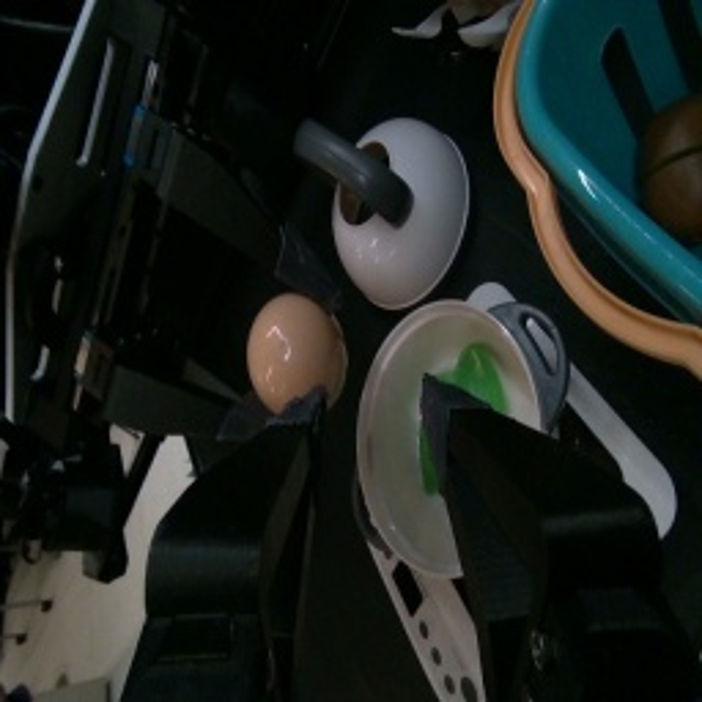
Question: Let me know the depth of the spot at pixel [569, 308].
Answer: 27.2cm

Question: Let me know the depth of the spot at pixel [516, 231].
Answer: 30.5cm

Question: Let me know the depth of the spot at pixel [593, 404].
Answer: 24.8cm

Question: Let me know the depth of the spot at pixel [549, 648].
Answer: 7.0cm

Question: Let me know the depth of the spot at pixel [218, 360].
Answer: 55.5cm

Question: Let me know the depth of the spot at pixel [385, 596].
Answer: 32.6cm

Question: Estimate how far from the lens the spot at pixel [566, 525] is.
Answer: 7.2cm

